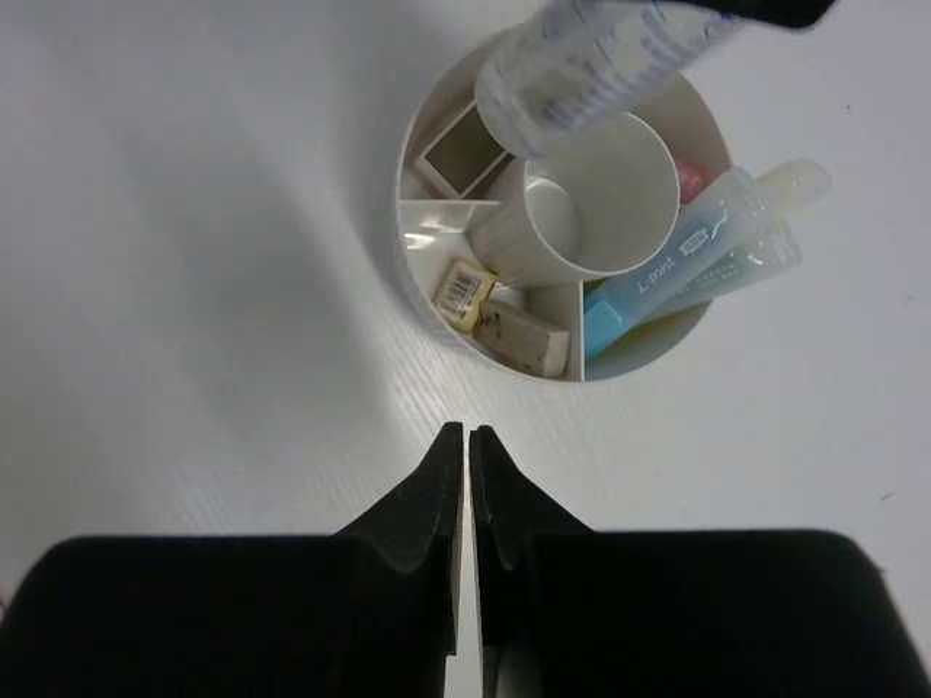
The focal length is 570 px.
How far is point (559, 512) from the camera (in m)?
0.09
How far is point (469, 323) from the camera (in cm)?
27.9
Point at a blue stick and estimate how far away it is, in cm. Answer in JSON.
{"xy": [677, 269], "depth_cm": 22.2}
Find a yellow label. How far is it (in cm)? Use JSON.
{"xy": [466, 287], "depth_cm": 27.7}
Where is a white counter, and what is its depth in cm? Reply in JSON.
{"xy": [175, 218], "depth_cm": 28.6}
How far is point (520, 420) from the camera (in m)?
0.33
